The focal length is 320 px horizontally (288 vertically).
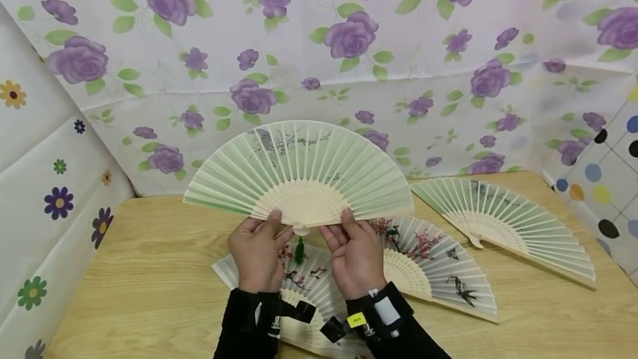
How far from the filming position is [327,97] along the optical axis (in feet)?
1.997

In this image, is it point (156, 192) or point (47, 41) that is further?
point (156, 192)

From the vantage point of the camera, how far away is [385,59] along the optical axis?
1.822 feet

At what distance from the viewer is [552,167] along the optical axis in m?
0.734

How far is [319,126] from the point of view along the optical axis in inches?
20.41

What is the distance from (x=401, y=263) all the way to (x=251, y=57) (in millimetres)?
491

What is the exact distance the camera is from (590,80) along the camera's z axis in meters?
0.590

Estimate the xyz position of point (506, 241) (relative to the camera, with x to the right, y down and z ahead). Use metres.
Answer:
(0.361, 0.132, 0.639)

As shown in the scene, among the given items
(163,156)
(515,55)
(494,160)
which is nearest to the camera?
(515,55)

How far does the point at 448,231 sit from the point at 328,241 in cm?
28.9

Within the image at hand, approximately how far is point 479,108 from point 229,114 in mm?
504

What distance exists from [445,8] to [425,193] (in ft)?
1.353

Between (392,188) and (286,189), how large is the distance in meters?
0.179

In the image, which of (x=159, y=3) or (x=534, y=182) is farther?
(x=534, y=182)

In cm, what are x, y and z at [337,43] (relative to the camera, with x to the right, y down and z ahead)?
(3.1, -25.5, 52.7)

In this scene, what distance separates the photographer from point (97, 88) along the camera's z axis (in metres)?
0.527

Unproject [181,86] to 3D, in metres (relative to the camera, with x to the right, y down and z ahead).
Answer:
(-0.253, -0.189, 0.566)

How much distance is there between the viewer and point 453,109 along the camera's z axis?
649mm

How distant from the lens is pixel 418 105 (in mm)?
624

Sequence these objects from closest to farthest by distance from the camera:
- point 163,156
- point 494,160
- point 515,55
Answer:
point 515,55
point 163,156
point 494,160

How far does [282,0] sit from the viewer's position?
469 millimetres

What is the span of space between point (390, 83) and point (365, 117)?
9.1 cm

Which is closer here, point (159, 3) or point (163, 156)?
point (159, 3)
